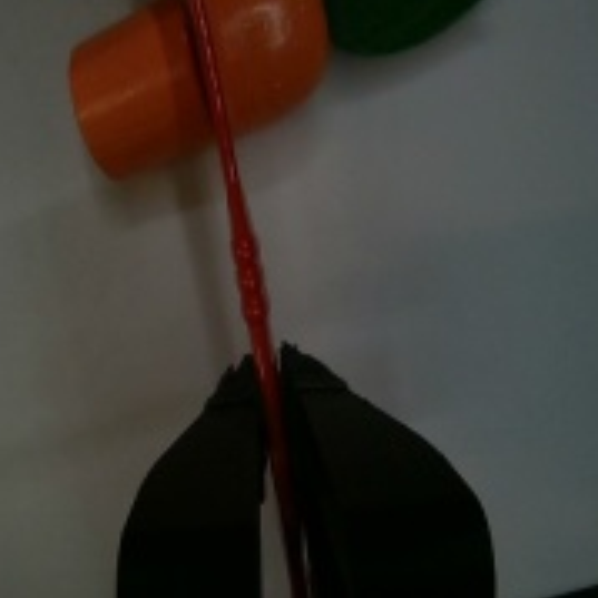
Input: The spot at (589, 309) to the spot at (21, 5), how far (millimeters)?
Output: Roughly 220 mm
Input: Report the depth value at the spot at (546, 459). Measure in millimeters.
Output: Roughly 189 mm
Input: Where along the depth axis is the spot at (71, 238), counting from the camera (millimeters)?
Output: Roughly 191 mm
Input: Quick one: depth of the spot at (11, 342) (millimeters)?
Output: Roughly 193 mm
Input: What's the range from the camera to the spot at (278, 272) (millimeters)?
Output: Roughly 188 mm
